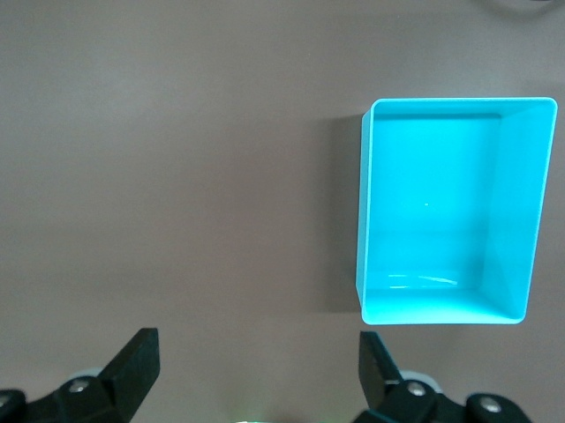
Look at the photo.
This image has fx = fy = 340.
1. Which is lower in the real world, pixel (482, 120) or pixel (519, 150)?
Pixel (482, 120).
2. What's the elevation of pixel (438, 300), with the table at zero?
3.7 cm.
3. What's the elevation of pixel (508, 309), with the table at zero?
7.5 cm.
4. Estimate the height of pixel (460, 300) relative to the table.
3.6 cm.
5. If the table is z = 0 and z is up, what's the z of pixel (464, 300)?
3.5 cm.
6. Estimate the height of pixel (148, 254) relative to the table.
0.0 cm.
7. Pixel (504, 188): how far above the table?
2.6 cm.
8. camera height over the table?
56.0 cm.
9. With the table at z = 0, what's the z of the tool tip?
41.3 cm.
